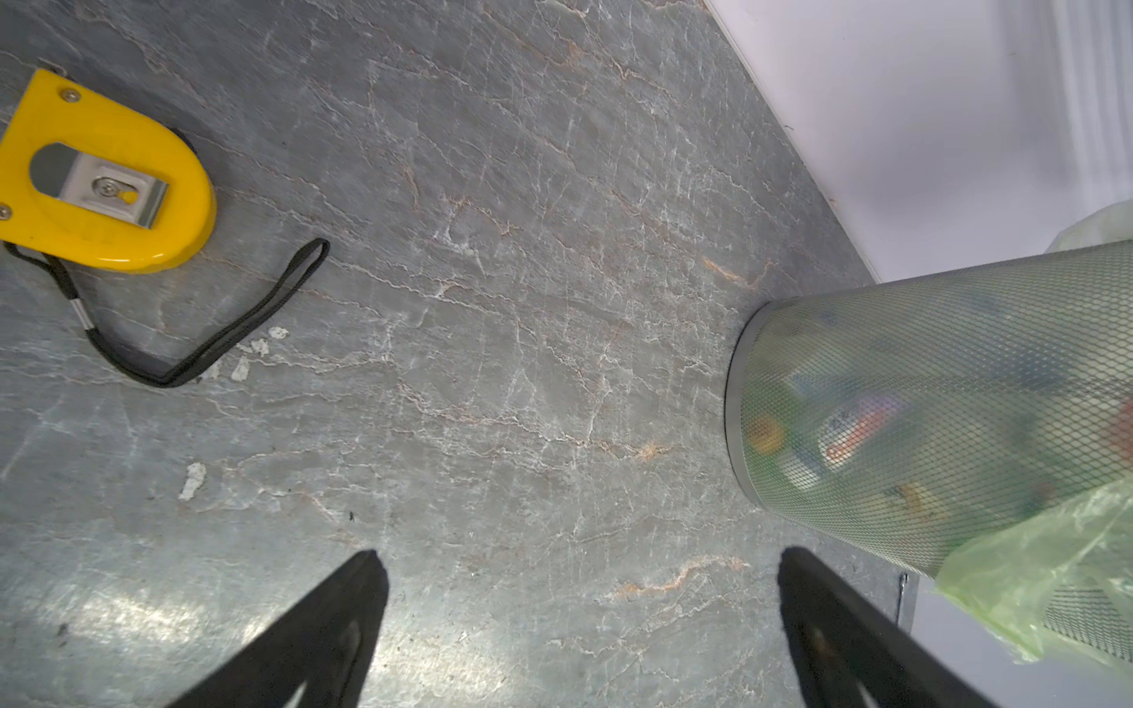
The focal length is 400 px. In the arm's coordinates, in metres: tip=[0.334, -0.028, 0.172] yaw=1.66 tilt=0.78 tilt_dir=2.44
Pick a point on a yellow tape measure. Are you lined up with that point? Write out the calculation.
Yellow tape measure: pixel (101, 177)
Where the gripper would land if it went straight down: (410, 456)
Gap right in the picture ≈ -0.115 m
Gap up in the picture ≈ 0.111 m
Picture right, in the arm's axes = (cos(yaw), sin(yaw)) = (cos(1.66), sin(1.66)) = (-0.089, 0.996)
Picture up, in the arm's axes = (-sin(yaw), cos(yaw)) = (-0.996, -0.089)
Move = gap right × picture right + gap up × picture up = -0.115 × (-0.089, 0.996) + 0.111 × (-0.996, -0.089) = (-0.100, -0.124) m
Target = tip + move = (0.334, -0.028) + (-0.100, -0.124) = (0.234, -0.152) m
Length of the move = √((-0.100)² + (-0.124)²) = 0.159 m
Lined up (within 0.02 m)? 0.159 ≥ 0.02, so no
